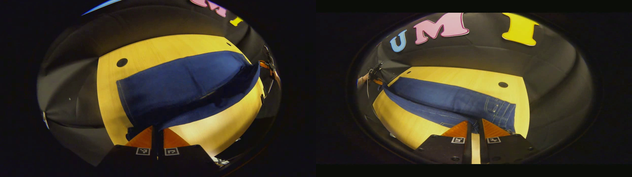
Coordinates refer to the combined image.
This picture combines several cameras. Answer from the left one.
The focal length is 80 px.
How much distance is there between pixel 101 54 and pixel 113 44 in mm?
90

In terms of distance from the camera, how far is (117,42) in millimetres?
299

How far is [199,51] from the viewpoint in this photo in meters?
0.318

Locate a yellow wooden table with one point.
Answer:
[148,53]

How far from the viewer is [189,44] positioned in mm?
339

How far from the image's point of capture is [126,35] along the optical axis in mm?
275

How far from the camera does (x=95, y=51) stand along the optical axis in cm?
26.9

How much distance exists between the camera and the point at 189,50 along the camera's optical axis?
321 millimetres

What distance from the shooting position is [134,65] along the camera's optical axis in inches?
11.69

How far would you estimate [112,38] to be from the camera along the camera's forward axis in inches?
10.00

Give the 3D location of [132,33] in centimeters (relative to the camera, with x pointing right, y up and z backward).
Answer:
(-11.7, 28.9, -27.9)

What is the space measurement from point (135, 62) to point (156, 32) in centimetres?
22.8

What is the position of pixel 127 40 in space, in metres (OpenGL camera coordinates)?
(-0.151, 0.270, -0.316)

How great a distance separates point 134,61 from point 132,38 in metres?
0.157
